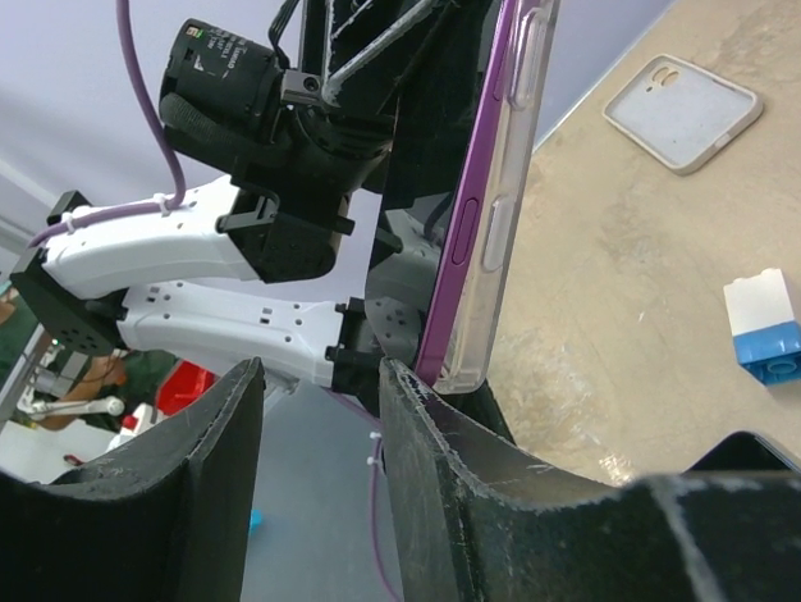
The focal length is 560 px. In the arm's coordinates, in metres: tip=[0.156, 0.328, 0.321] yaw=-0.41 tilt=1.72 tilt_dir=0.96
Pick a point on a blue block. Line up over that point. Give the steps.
Blue block: at (781, 355)
Where the gripper would land: below the image
Gap right in the image ≈ 0.089 m
Gap up in the image ≈ 0.131 m
Image right, in the arm's axes = (cos(yaw), sin(yaw)) = (cos(-0.41), sin(-0.41)) = (0.917, -0.399)
Image up, in the arm's axes = (-sin(yaw), cos(yaw)) = (0.399, 0.917)
Move = gap right × image right + gap up × image up = 0.089 × (0.917, -0.399) + 0.131 × (0.399, 0.917) = (0.134, 0.085) m
Goal = tip + move = (0.156, 0.328) + (0.134, 0.085) = (0.290, 0.413) m
Distance to move = √(0.134² + 0.085²) = 0.159 m
Lined up already (within 0.02 m)? 0.159 ≥ 0.02, so no
